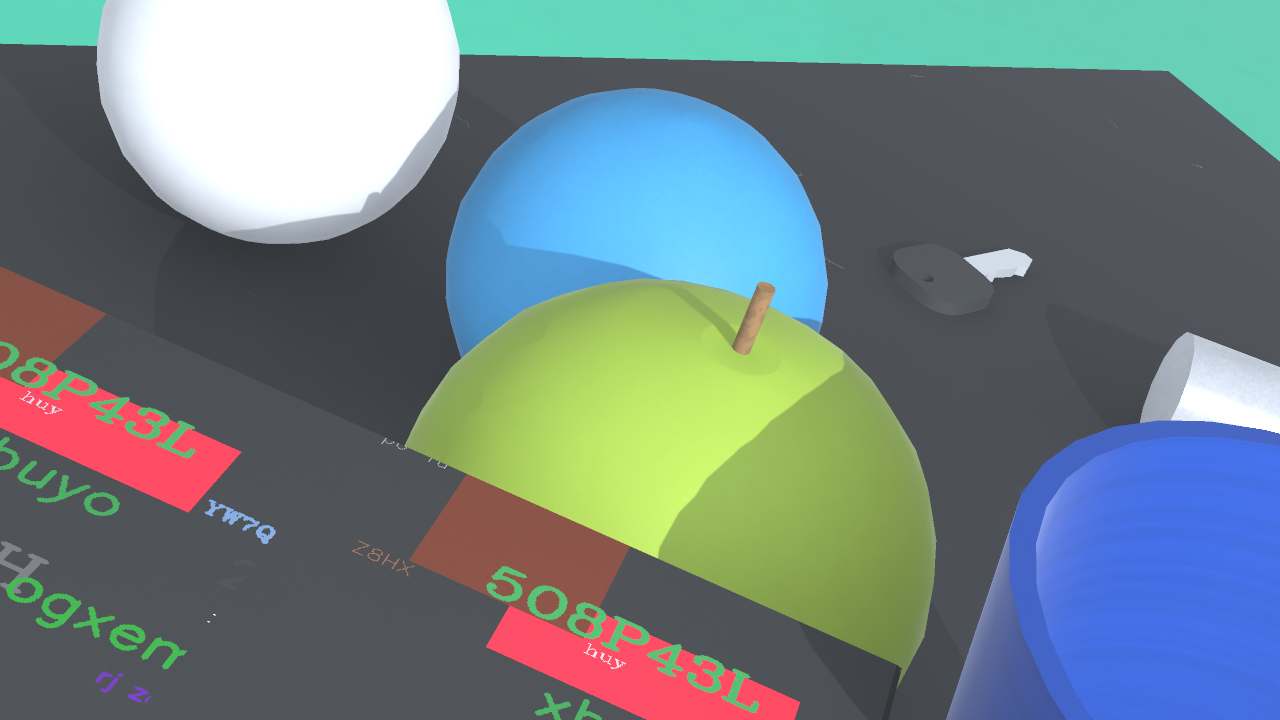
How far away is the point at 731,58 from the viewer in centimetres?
274.5

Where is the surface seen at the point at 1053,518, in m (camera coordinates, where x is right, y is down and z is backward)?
(0.047, 0.018, -0.214)

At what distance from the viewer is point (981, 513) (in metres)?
0.368

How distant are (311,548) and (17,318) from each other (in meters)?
0.046

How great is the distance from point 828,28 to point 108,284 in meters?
2.677

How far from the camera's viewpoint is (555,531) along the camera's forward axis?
0.689 feet

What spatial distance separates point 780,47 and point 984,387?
2.473 metres

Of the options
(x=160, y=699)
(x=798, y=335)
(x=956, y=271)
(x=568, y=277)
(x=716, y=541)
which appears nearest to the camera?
(x=160, y=699)

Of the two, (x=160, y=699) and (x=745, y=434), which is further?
(x=745, y=434)

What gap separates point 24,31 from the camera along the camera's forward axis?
87.01 inches

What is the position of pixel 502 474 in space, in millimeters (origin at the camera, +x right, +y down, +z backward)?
(-17, 15, -241)

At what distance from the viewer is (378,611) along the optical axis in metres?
0.192

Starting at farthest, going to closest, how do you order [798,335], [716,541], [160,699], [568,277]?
[568,277], [798,335], [716,541], [160,699]

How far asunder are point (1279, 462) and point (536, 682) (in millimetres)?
100

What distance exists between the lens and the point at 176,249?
0.357 meters

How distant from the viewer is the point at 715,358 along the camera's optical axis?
24.8cm

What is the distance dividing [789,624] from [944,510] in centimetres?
16.1

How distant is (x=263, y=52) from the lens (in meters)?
0.323

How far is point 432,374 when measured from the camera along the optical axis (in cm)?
35.0

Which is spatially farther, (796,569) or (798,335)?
(798,335)

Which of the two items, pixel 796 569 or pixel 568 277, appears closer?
pixel 796 569

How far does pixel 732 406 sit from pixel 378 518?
0.189 ft

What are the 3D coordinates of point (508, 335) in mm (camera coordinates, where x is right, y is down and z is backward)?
(-18, -3, -259)
